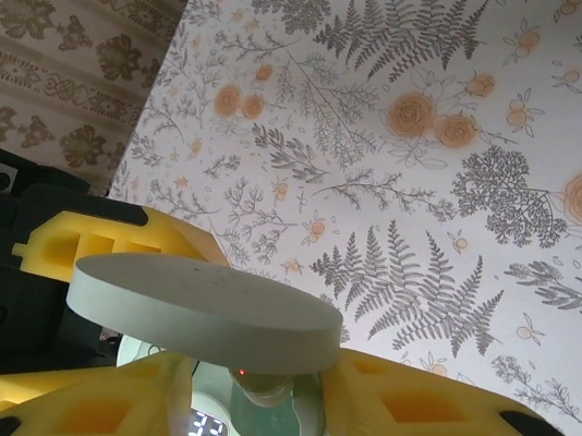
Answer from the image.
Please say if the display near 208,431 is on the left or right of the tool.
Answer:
left
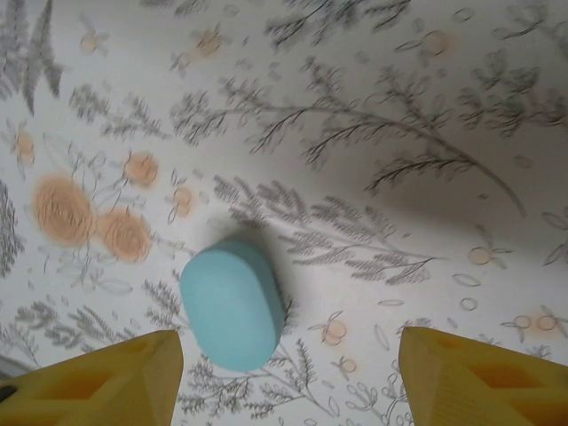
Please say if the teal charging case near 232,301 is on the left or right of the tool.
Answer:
left
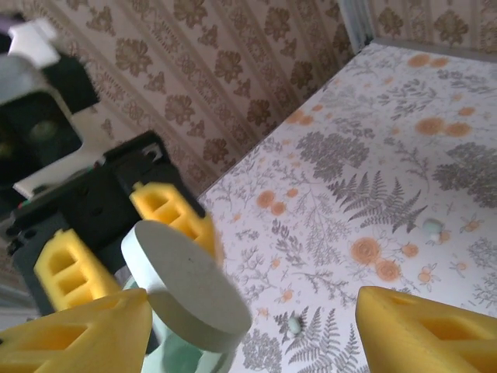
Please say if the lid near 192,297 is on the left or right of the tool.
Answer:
left
